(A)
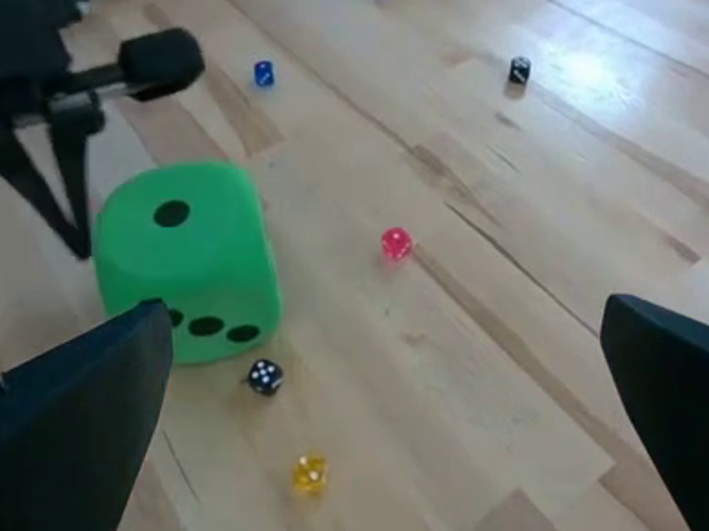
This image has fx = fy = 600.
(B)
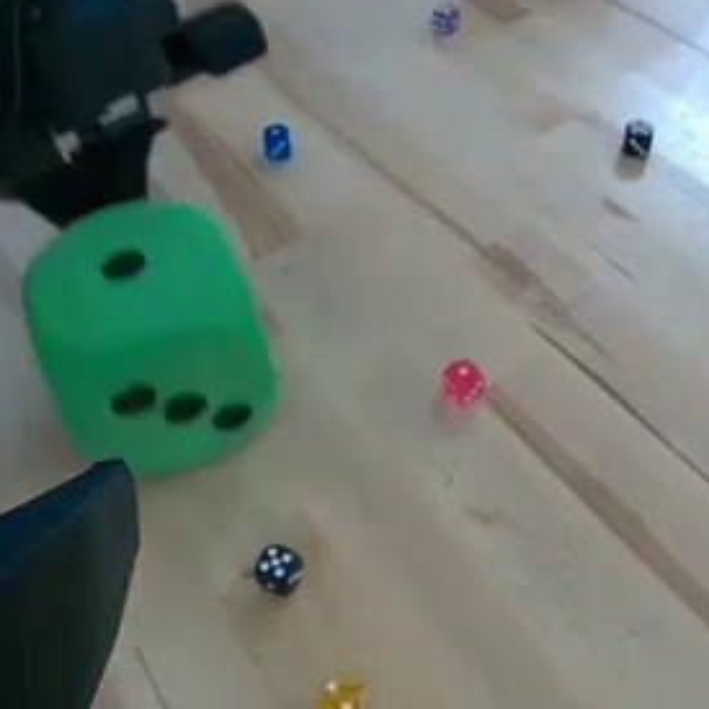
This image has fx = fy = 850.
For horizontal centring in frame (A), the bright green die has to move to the right.
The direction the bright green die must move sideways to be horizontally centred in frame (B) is right.
